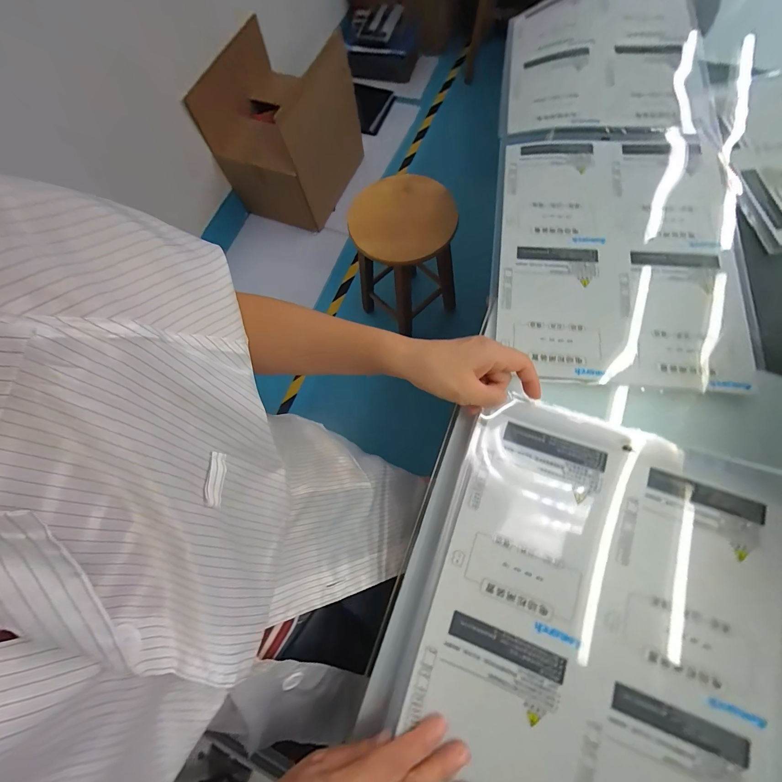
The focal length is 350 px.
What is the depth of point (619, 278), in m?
0.41
